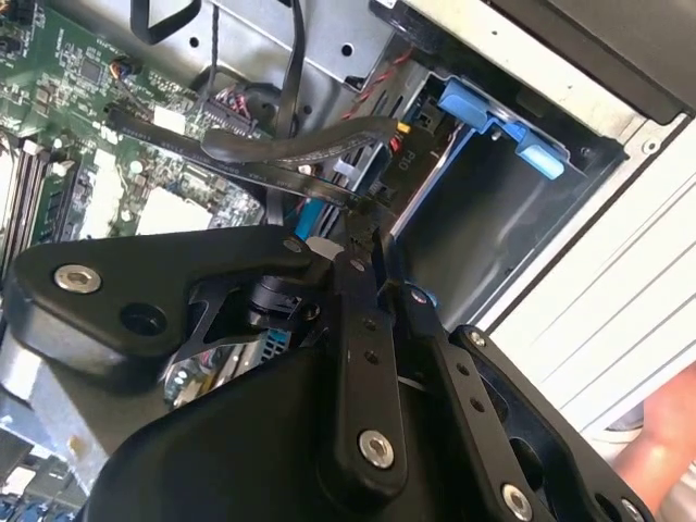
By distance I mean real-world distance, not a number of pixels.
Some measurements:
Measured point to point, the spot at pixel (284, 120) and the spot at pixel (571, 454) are 17.1 centimeters apart.
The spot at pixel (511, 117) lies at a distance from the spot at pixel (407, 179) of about 4.1 centimeters.
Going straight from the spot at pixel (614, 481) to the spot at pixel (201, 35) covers 29.7 centimeters.
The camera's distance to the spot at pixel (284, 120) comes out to 19.9 centimeters.
